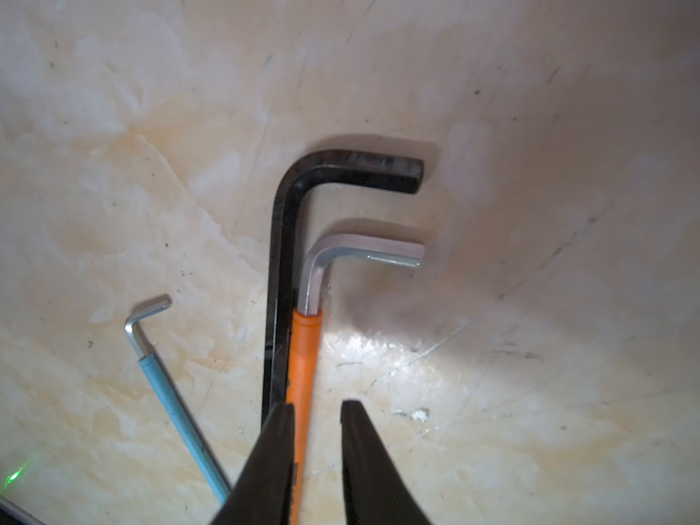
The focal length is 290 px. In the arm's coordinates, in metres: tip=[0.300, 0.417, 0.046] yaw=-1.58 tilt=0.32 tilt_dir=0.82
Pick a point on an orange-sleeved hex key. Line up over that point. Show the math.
Orange-sleeved hex key: at (305, 358)
Going straight down, the gripper lands at: (330, 368)
Error right in the image ≈ -0.009 m
Error up in the image ≈ 0.007 m
Image right, in the arm's axes = (cos(yaw), sin(yaw)) = (cos(-1.58), sin(-1.58)) = (-0.009, -1.000)
Image up, in the arm's axes = (-sin(yaw), cos(yaw)) = (1.000, -0.009)
Move = error right × image right + error up × image up = -0.009 × (-0.009, -1.000) + 0.007 × (1.000, -0.009) = (0.007, 0.009) m
Goal = tip + move = (0.300, 0.417) + (0.007, 0.009) = (0.307, 0.426) m
Distance to move = √(0.007² + 0.009²) = 0.011 m
Already lined up (within 0.02 m)? 0.011 < 0.02, so yes
